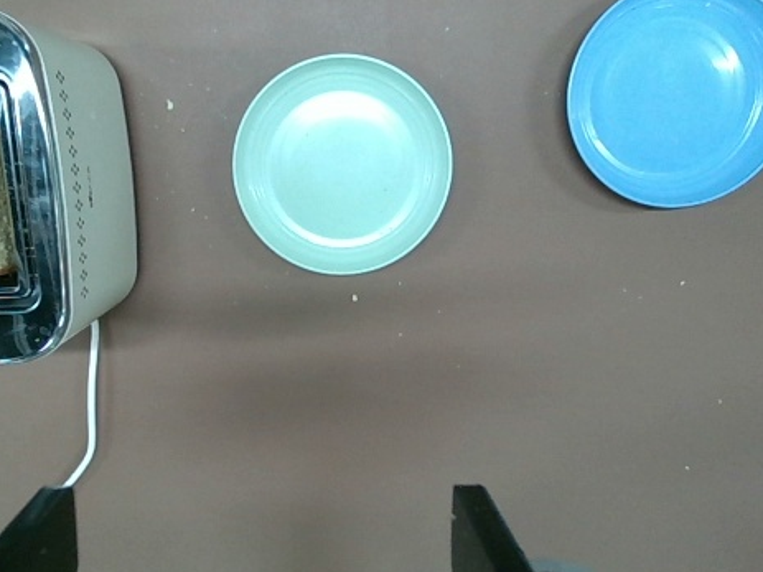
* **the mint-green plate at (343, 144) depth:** 590 millimetres
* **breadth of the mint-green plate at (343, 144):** 197 millimetres
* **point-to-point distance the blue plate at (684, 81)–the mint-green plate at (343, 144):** 307 millimetres
